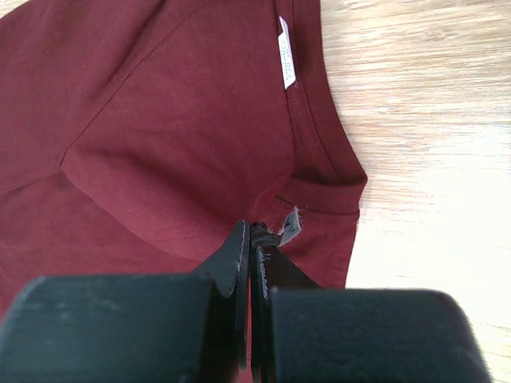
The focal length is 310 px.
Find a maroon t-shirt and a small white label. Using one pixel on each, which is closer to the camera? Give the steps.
Maroon t-shirt: at (153, 128), depth ≈ 23.3 cm
Small white label: at (284, 43), depth ≈ 18.4 cm
Comparison: 18.4 < 23.3
Closer: small white label
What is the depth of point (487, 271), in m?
0.179
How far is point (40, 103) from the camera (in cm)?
27.5
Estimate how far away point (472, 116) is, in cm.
16.4
